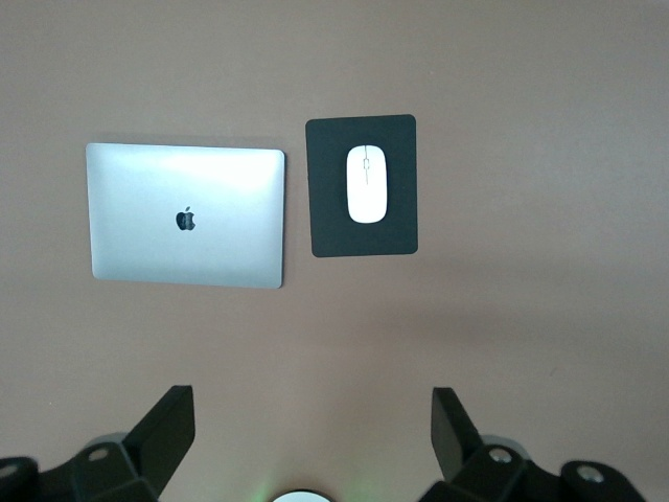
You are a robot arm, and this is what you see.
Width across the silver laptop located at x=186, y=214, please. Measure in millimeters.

211 mm

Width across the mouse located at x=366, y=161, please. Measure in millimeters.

59 mm

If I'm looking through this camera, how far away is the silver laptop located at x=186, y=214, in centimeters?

62.4 cm

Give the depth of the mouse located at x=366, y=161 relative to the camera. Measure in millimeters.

592 mm

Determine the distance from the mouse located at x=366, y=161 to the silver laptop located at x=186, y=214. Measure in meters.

0.287 m

